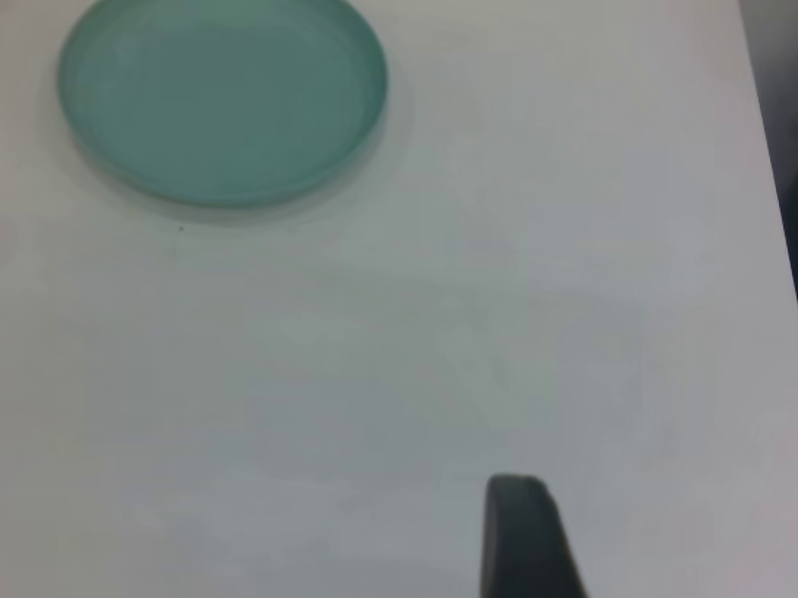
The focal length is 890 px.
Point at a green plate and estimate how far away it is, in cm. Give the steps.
Location: (220, 84)
Edges: (57, 84), (387, 84)
Size in the image = 387 − 57 = 330 px
True size ≈ 20.7 cm
Distance from the camera = focal length × true size / size in the image = 890 × 20.7 / 330 = 55.8 cm
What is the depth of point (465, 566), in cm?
43.4
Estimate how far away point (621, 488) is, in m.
0.460
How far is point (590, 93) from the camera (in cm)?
60.7
